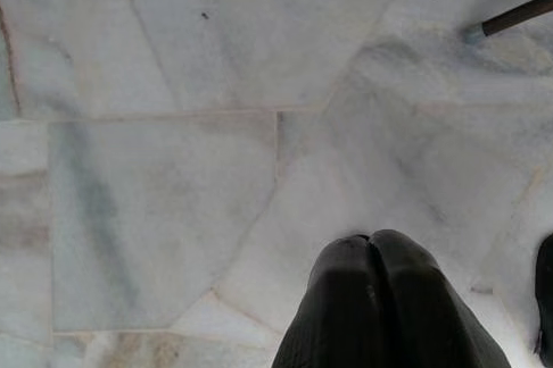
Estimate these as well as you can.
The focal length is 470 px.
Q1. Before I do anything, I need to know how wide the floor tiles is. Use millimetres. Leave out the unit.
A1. 304

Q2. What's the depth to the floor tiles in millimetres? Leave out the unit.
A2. 693

